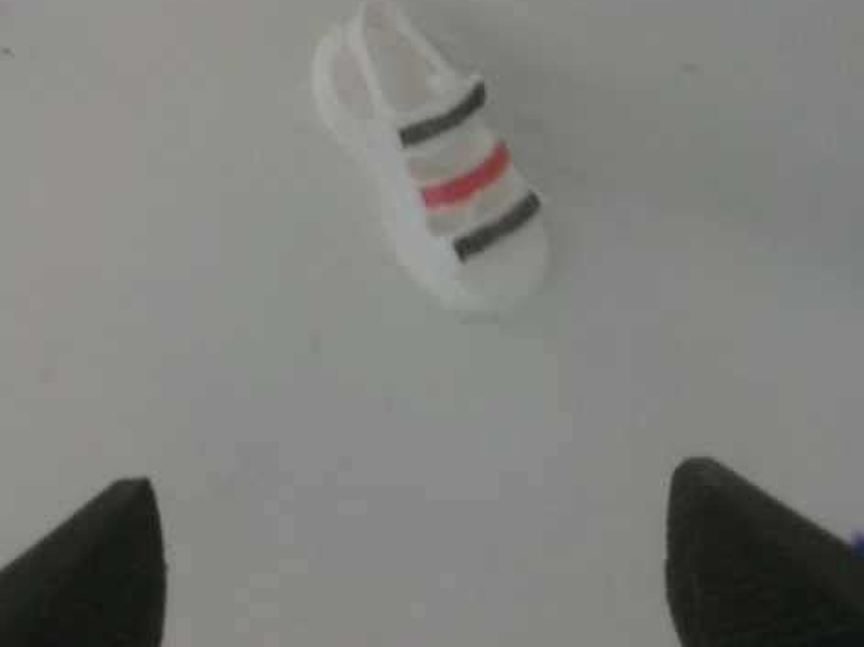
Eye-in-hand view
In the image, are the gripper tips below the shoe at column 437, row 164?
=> yes
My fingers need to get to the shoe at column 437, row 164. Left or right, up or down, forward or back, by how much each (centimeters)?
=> 1cm right, 1cm up, 21cm forward
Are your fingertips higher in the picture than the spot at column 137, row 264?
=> no
